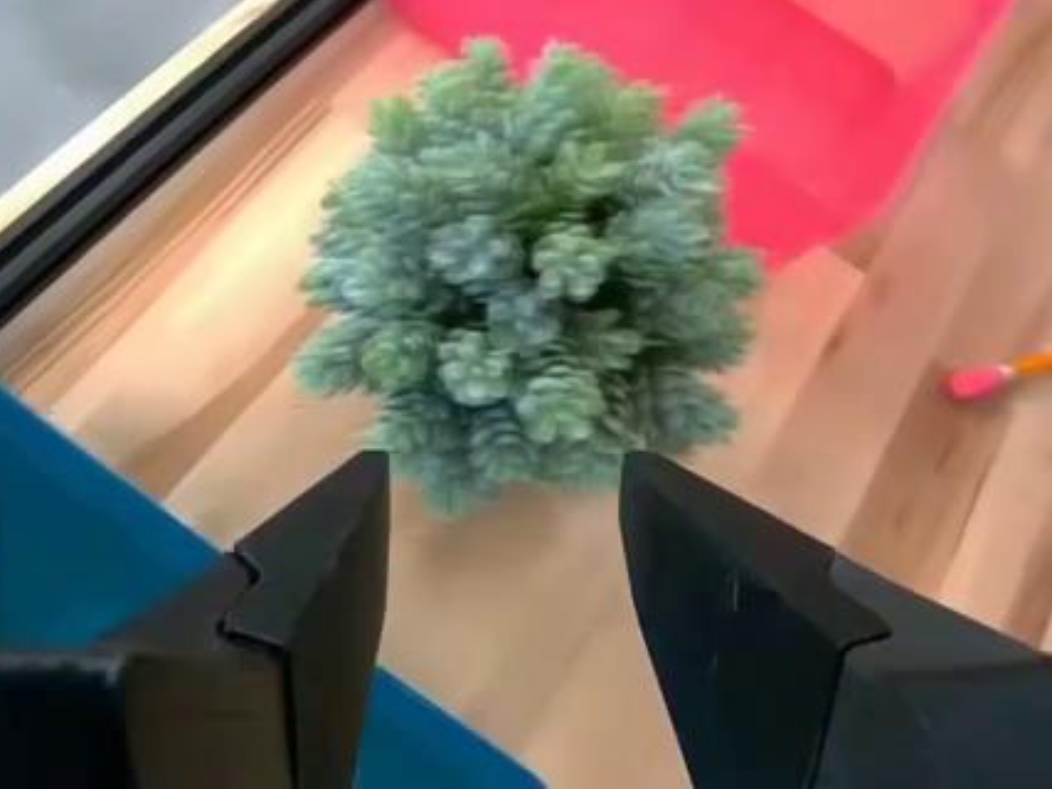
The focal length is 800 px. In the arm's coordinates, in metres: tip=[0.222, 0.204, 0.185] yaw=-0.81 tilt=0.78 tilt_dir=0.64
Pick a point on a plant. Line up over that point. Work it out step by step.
Plant: pixel (530, 282)
Spot straight below the gripper: (410, 627)
Error right in the picture: about 0.020 m
Error up in the picture: about 0.072 m
Picture right, in the arm's axes = (cos(yaw), sin(yaw)) = (cos(-0.81), sin(-0.81)) = (0.689, -0.724)
Picture up, in the arm's axes = (-sin(yaw), cos(yaw)) = (0.724, 0.689)
Move = error right * picture right + error up * picture up = 0.020 * (0.689, -0.724) + 0.072 * (0.724, 0.689) = (0.066, 0.035) m
Target = tip + move = (0.222, 0.204) + (0.066, 0.035) = (0.288, 0.239) m
Length of the move = sqrt(0.066^2 + 0.035^2) = 0.075 m
Lined up to begin with (within 0.02 m)? 0.075 >= 0.02, so no
